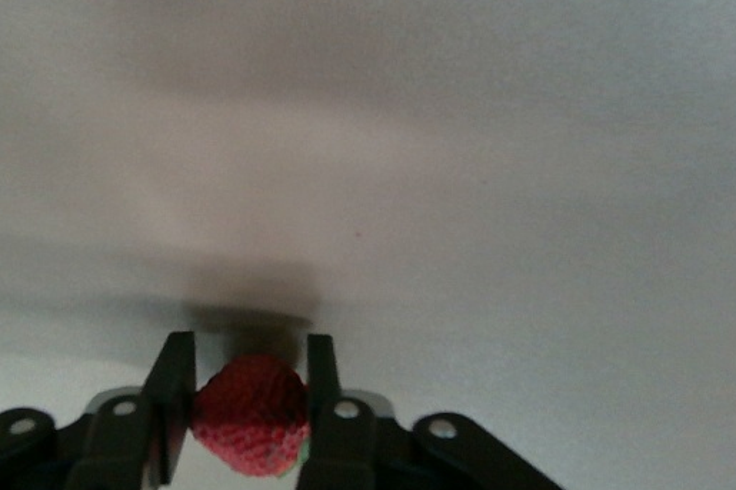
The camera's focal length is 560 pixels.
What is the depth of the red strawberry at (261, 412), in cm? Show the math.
True size: about 2.8 cm
Edges: (218, 456), (297, 377)
Size in pixels = sqrt((297 - 218)^2 + (456 - 377)^2) = 112 px
Depth = focal length * true size / size in pixels = 560 * 2.8 / 112 = 14.0 cm
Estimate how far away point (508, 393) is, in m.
0.174
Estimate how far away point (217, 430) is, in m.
0.141
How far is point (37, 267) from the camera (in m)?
0.150
